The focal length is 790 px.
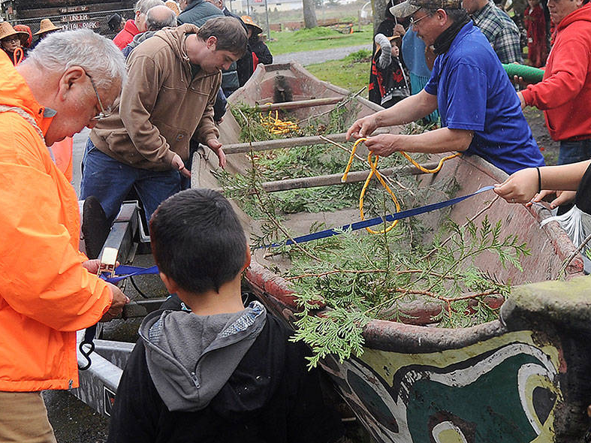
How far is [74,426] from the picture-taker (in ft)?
15.3

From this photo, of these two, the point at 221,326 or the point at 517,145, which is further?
the point at 517,145

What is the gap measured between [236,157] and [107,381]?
261cm

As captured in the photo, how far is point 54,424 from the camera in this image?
4.70m

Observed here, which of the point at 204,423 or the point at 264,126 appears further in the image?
the point at 264,126

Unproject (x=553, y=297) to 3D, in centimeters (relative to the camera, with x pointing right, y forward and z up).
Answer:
(53, 157, -16)

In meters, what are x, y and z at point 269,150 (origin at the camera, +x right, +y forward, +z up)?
(-0.20, 6.38, 0.57)

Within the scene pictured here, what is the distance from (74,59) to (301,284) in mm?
1083

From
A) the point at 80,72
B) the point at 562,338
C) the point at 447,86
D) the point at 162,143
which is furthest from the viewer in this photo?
the point at 162,143

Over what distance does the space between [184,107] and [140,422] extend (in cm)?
351

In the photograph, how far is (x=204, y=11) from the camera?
774 centimetres

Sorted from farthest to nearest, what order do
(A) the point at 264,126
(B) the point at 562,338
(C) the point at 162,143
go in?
(A) the point at 264,126 → (C) the point at 162,143 → (B) the point at 562,338

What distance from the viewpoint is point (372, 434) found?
2.84m

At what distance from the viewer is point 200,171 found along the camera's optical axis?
192 inches

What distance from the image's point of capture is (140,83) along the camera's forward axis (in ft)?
16.6

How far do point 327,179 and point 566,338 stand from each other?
122 inches

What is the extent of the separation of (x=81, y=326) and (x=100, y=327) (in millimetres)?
3368

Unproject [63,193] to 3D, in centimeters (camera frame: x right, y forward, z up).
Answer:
(-74, 256, 9)

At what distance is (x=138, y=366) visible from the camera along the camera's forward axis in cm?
222

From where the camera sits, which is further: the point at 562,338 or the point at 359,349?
the point at 359,349

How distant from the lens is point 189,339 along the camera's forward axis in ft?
7.06

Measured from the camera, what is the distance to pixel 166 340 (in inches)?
85.5

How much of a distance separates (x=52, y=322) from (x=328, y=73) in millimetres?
16353
